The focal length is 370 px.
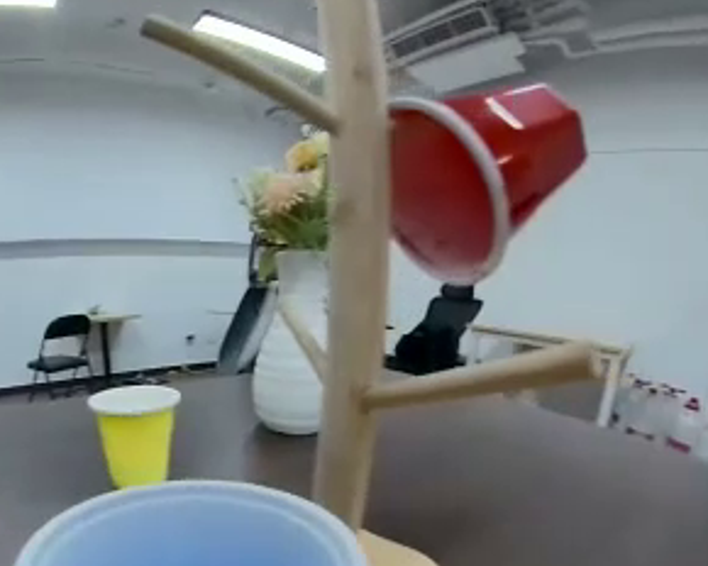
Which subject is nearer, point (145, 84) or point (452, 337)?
point (452, 337)

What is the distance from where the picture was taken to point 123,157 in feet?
10.073

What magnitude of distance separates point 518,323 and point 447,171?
337.1 cm

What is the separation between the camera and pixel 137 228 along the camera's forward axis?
3.177 m

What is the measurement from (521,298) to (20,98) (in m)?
4.512

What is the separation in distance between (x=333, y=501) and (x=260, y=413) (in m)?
0.290

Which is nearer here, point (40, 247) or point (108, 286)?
point (40, 247)

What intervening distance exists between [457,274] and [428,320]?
8.146ft

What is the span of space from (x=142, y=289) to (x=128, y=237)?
0.527 meters

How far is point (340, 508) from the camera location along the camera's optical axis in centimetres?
12.3

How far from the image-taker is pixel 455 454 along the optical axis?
373 mm

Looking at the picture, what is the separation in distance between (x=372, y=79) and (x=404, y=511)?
26.3cm

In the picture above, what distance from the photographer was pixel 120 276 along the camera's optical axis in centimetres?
308.0

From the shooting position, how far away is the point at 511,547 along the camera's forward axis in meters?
0.219

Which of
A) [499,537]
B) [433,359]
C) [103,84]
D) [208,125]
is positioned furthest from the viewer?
[208,125]

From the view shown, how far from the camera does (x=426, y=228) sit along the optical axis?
6.39 inches

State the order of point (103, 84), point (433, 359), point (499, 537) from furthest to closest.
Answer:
point (103, 84), point (433, 359), point (499, 537)

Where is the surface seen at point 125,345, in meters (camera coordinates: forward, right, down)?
(3.070, -2.156, 0.521)

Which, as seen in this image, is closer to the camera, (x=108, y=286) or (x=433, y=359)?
(x=433, y=359)

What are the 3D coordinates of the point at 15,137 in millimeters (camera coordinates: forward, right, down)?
(2332, -2648, -1498)

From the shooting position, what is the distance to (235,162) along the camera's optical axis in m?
3.982

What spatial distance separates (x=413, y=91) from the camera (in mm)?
3966

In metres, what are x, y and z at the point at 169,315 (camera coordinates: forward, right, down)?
(3.441, -1.823, 0.272)
